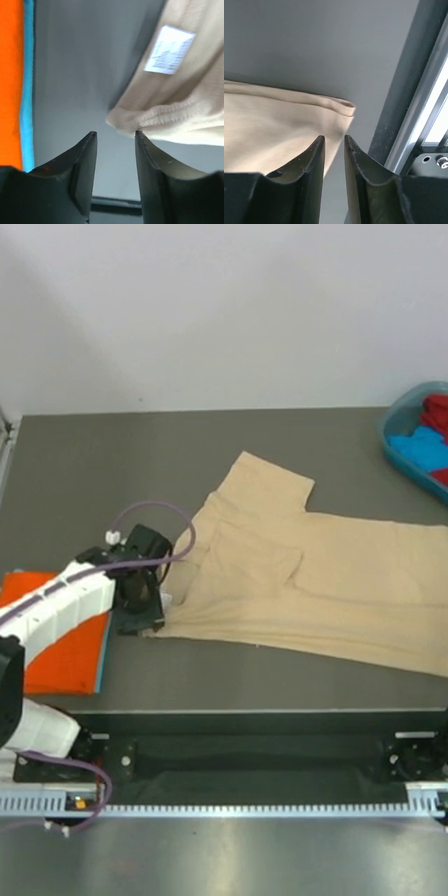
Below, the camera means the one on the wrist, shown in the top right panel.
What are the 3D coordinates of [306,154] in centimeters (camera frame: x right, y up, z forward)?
(-1.6, -2.3, 10.1)

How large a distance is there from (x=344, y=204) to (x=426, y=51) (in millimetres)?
201

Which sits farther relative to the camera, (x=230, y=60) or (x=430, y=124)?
(x=430, y=124)

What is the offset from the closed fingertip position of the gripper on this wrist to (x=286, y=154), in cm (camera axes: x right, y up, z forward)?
(-4.3, -1.7, 1.7)

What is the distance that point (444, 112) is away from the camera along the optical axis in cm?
17.9

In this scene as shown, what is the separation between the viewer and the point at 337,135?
16.6 centimetres

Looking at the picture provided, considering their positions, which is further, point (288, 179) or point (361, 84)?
point (361, 84)

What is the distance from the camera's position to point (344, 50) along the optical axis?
13.1 cm

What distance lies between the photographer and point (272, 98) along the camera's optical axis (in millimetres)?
139

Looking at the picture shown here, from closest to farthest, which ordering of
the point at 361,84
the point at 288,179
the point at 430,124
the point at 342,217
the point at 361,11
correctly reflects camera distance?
the point at 288,179 < the point at 361,11 < the point at 361,84 < the point at 430,124 < the point at 342,217

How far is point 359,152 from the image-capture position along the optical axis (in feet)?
0.34

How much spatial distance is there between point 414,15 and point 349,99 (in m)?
0.08

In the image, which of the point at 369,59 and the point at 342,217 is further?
the point at 342,217

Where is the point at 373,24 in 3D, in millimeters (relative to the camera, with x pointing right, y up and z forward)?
(26, 60, 125)

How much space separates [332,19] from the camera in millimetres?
119

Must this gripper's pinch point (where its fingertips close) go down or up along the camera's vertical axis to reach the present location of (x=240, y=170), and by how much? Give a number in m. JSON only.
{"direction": "down", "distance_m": 0.030}

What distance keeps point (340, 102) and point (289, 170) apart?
8.3 centimetres

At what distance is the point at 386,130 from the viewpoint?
0.20 metres

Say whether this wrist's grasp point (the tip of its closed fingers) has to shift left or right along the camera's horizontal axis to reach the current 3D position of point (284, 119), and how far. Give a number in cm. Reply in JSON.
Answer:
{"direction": "left", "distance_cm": 4.0}

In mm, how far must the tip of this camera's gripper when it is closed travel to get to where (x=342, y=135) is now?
19

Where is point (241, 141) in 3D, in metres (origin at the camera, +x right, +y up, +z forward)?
(-0.078, -0.024, 0.150)

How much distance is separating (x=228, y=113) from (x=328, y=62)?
0.09m

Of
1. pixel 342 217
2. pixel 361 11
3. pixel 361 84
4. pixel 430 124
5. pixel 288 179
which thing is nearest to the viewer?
pixel 288 179

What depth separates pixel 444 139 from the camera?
20.0 cm

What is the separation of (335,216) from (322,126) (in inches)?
6.22

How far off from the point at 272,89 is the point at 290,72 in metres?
0.02

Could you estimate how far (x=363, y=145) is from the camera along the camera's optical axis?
0.601 feet
